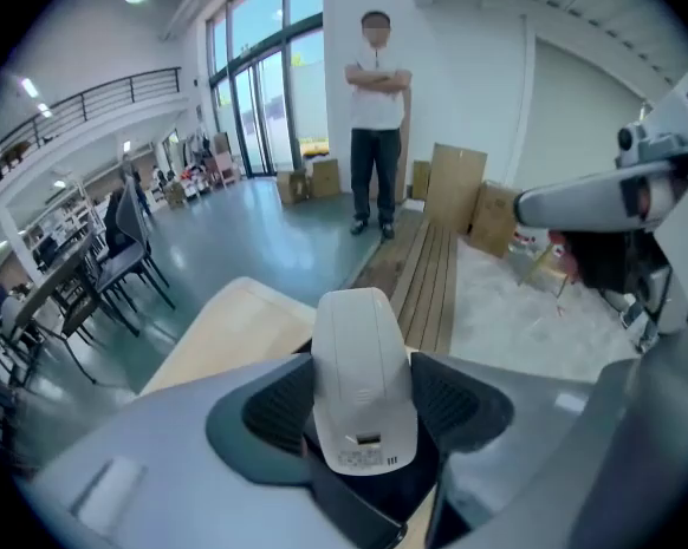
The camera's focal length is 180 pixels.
From the camera, how far is the point at (378, 117)?
=> around 0.84 m
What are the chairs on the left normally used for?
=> Sitting on.
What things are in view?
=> A standing person, cardboard boxes, chairs, a table, glass doors, a railing, wooden planks and a whitish object in a gripper are in view.
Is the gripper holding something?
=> Yes, the gripper is holding a whitish object.
